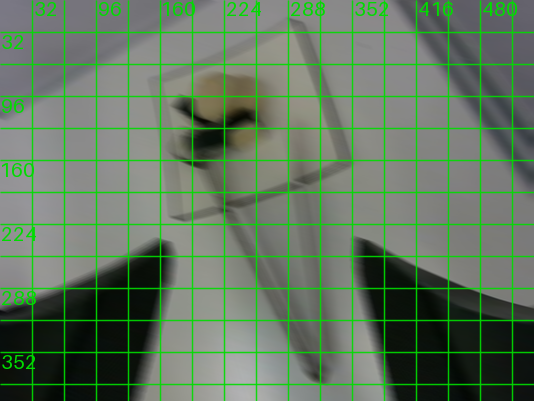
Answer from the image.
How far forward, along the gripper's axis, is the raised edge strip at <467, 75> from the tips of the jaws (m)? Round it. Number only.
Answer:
0.27
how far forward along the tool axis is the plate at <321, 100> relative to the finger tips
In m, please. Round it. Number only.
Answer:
0.27
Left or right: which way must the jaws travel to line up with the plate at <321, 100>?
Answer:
right
